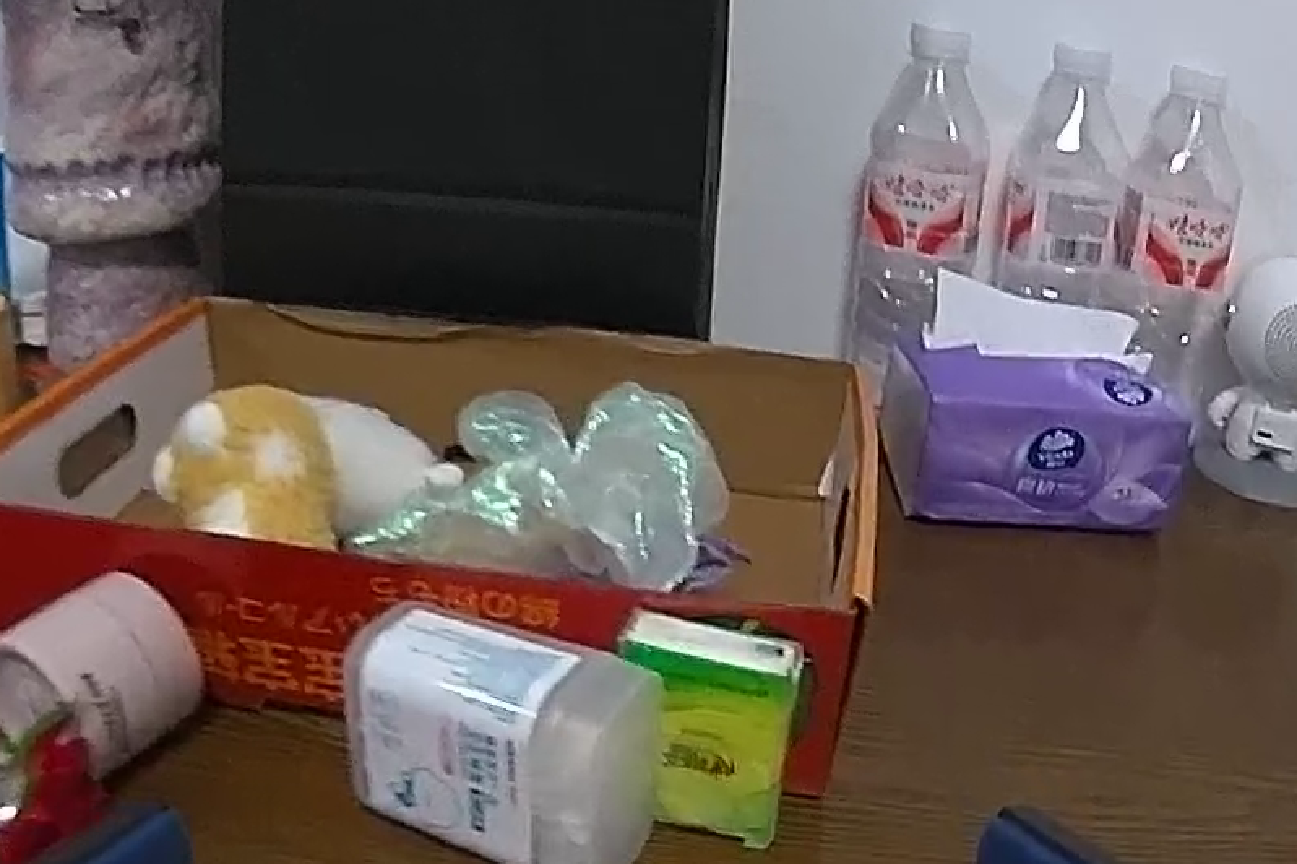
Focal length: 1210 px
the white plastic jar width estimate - 92 mm
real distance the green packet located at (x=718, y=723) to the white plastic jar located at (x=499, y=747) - 64 mm
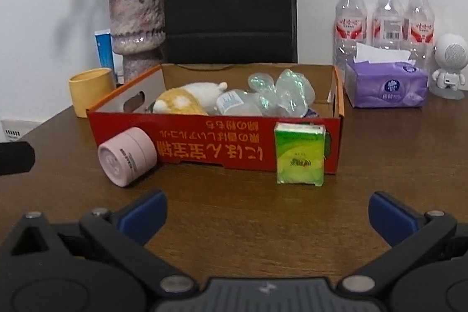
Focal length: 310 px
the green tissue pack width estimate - 51 mm
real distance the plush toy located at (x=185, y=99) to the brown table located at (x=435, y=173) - 332 mm
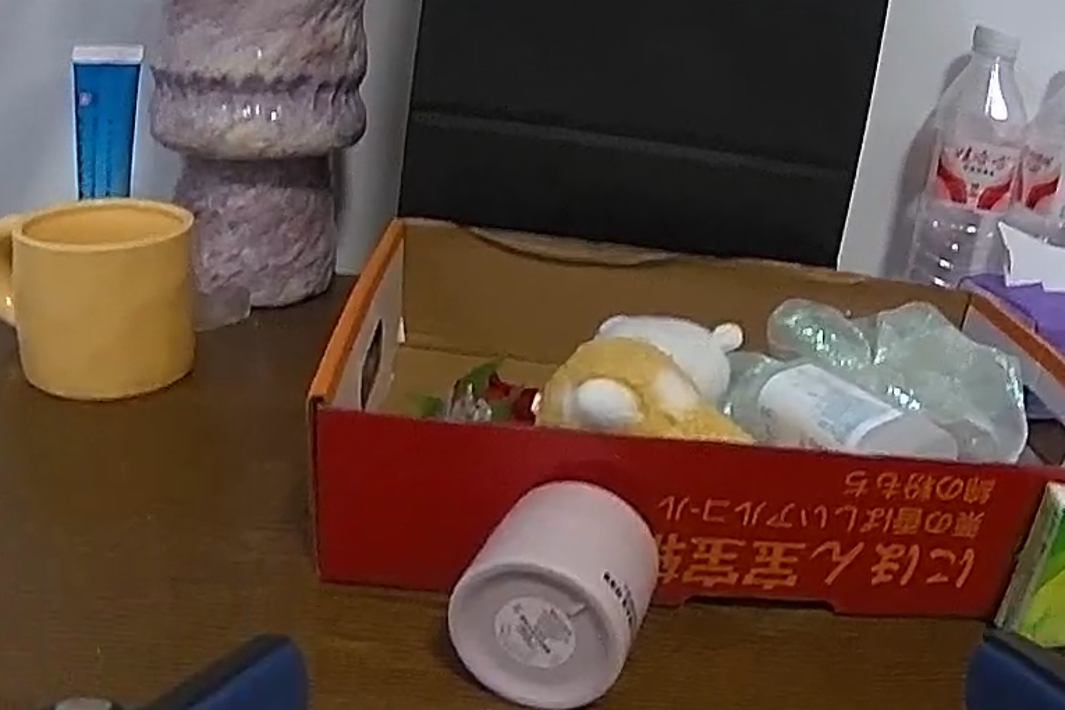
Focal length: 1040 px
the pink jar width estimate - 52 mm
